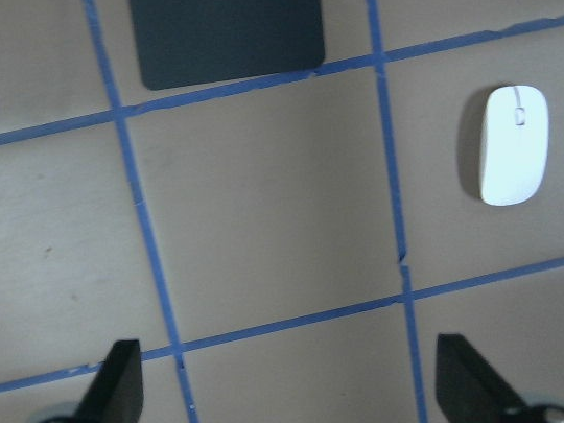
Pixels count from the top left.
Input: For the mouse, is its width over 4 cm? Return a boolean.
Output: true
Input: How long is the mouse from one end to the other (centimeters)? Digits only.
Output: 11.2
